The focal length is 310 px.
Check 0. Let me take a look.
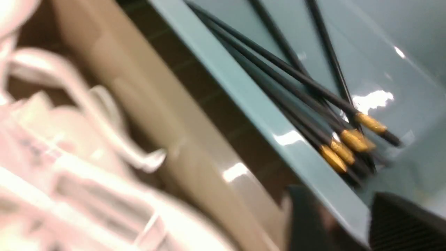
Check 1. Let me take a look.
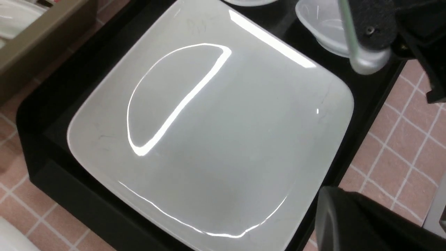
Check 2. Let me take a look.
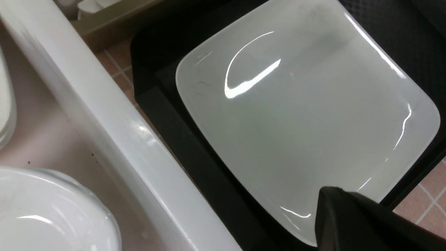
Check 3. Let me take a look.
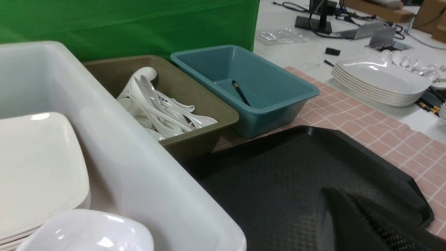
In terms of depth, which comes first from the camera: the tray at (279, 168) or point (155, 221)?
point (155, 221)

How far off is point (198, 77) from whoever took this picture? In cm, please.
around 66.9 centimetres

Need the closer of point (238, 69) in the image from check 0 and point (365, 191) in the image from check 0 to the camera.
point (238, 69) in the image from check 0

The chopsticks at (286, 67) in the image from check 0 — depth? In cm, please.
around 26.3 centimetres

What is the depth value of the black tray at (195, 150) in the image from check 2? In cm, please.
around 29.7 centimetres

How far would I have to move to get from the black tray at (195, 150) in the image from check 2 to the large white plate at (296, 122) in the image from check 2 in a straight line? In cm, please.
around 11.6 centimetres

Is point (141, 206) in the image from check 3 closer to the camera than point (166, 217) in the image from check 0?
nope

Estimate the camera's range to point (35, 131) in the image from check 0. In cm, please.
around 17.6 centimetres

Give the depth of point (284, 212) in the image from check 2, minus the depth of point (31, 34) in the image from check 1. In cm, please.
5.7 centimetres

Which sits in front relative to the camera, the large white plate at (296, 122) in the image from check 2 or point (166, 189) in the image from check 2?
point (166, 189) in the image from check 2

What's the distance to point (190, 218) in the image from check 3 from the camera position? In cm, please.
around 30.7 centimetres

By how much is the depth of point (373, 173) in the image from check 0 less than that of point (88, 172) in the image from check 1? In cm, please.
4.4 centimetres

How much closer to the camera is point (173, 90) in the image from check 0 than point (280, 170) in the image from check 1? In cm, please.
16.6 centimetres

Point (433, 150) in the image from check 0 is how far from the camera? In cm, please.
around 25.8 centimetres

